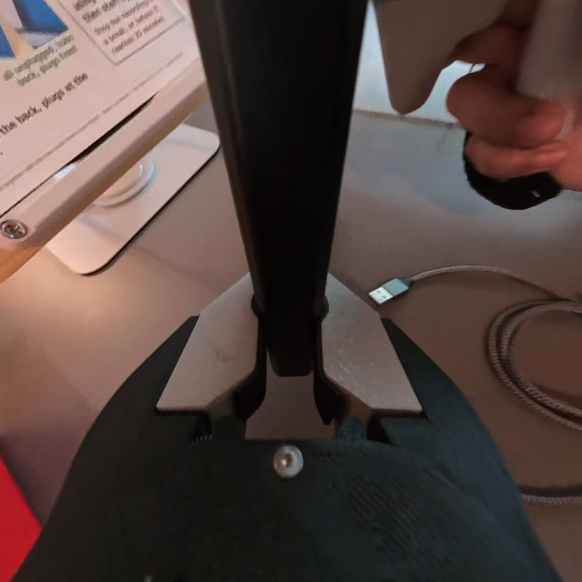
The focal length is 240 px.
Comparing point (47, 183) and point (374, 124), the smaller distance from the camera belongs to point (47, 183).
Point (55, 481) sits 17 cm from the camera.
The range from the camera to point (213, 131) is 32 cm.
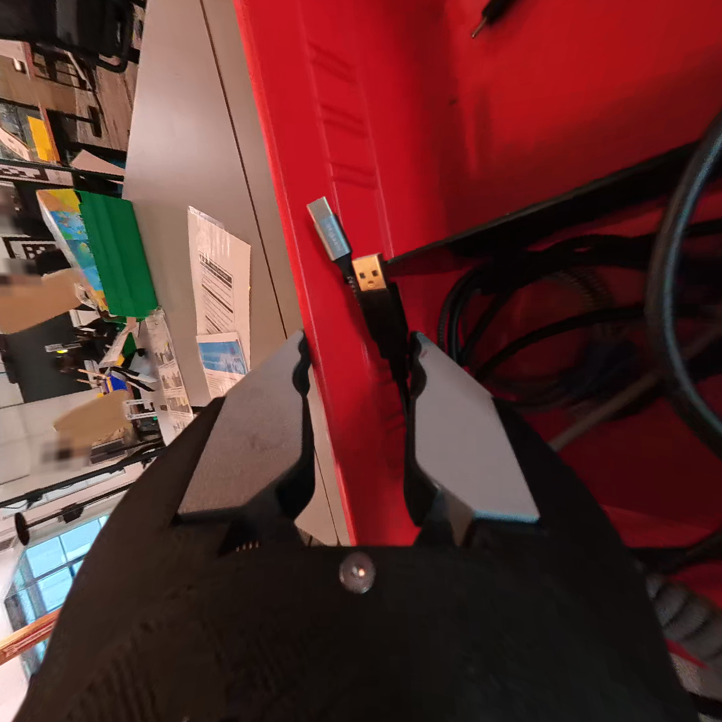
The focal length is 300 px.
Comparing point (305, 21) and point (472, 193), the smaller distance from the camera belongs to point (305, 21).
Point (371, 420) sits 14 cm from the camera.
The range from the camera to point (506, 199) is 15 cm.
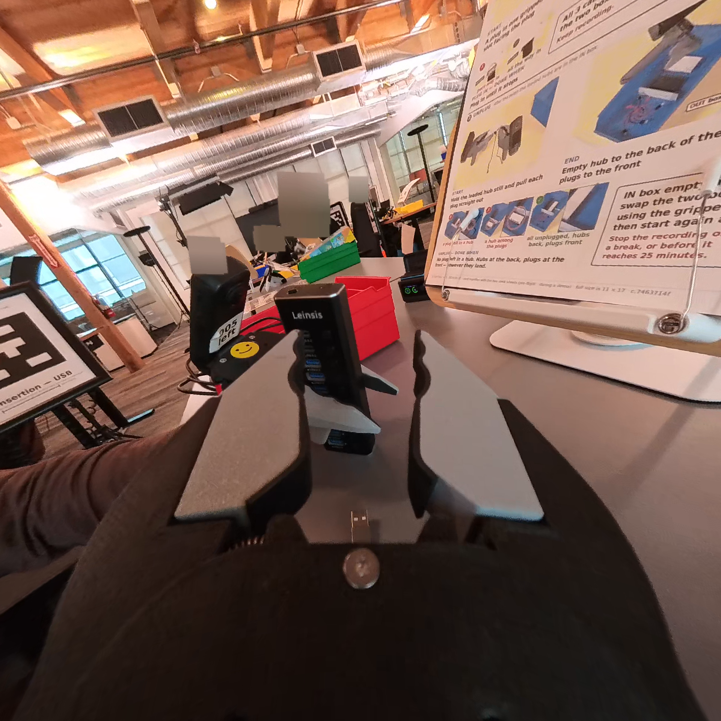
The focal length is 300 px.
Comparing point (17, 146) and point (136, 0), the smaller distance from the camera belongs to point (136, 0).
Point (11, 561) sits 31 cm from the camera.
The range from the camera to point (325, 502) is 26 cm.
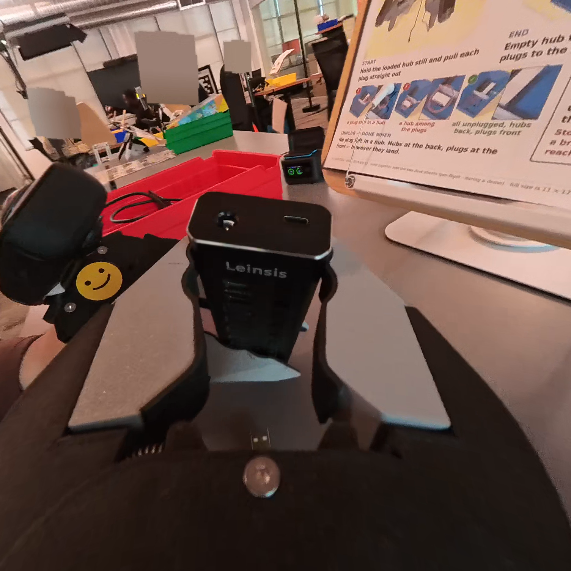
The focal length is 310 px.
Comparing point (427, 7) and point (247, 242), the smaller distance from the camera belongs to point (247, 242).
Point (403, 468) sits 6 cm from the camera.
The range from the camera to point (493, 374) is 22 cm.
